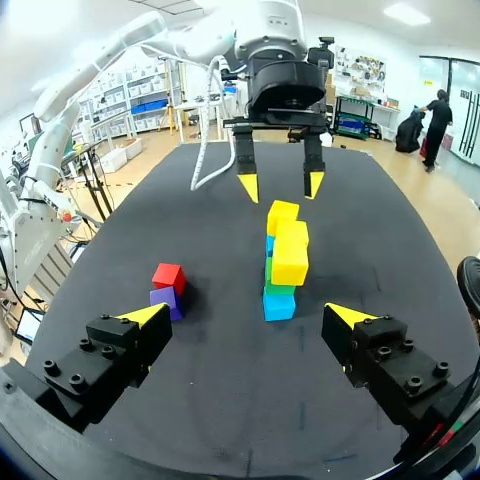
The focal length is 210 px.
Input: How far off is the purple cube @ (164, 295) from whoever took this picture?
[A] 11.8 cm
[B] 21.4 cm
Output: B
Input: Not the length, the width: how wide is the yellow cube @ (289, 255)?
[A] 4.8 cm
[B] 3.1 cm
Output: B
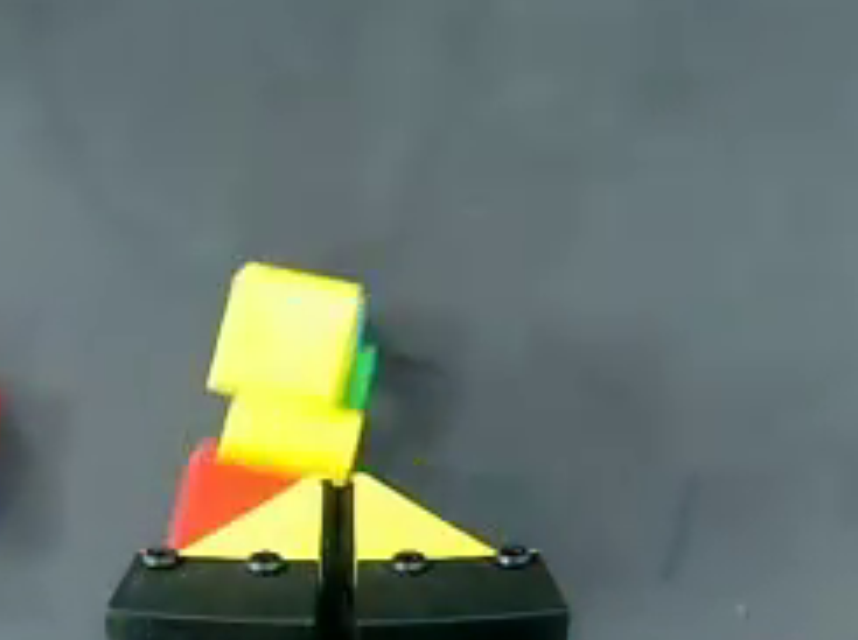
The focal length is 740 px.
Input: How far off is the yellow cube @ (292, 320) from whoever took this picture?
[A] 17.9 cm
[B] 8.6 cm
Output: A
